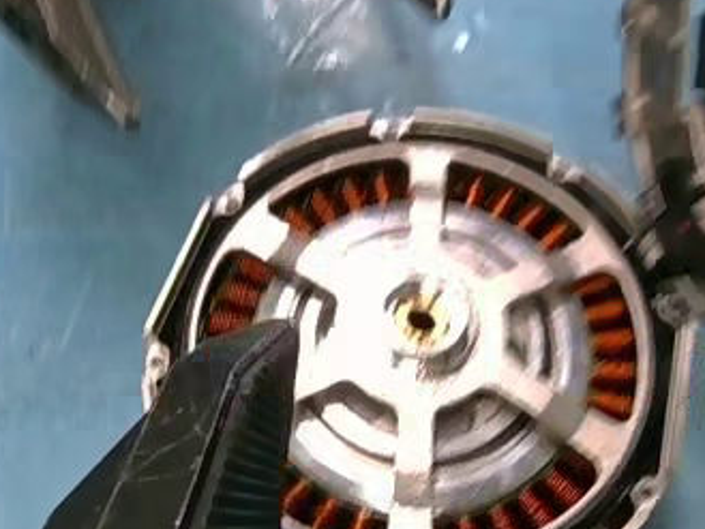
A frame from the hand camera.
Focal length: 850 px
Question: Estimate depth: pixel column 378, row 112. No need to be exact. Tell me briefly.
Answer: Roughly 21 centimetres.

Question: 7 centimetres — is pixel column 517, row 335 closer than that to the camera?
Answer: No

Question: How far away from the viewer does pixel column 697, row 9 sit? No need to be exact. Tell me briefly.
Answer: Pixel column 697, row 9 sits about 13 centimetres away.

